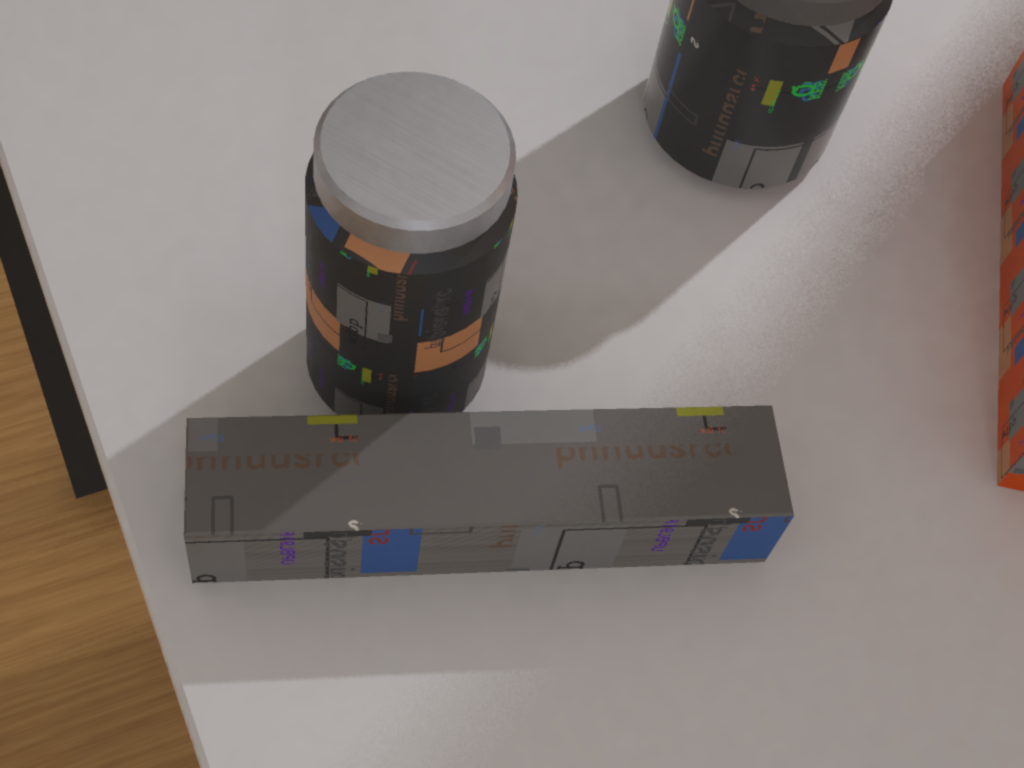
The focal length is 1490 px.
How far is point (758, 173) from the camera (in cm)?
58.1
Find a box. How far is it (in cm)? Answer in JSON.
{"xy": [481, 492], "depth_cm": 47.1}
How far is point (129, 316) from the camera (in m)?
0.534
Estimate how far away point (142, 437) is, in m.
0.510
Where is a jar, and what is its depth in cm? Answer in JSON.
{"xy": [406, 243], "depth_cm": 42.3}
